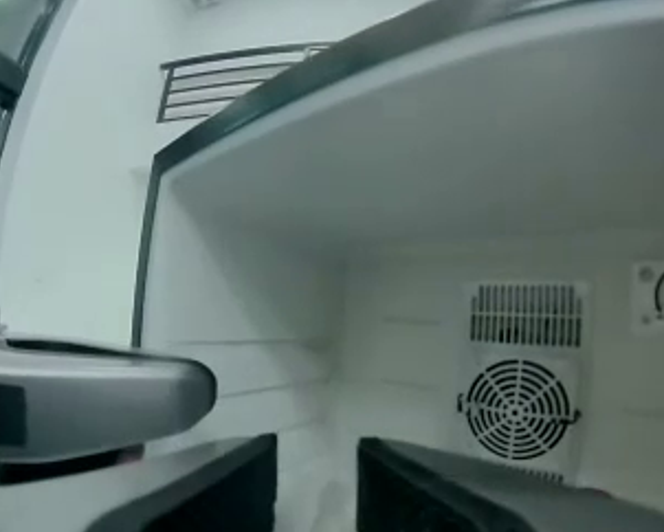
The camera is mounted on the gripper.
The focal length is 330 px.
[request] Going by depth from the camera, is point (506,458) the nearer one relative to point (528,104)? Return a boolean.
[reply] False
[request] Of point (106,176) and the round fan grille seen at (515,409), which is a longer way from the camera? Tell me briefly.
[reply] The farther one is point (106,176).
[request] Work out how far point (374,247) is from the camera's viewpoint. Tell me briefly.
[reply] Roughly 327 millimeters from the viewpoint.
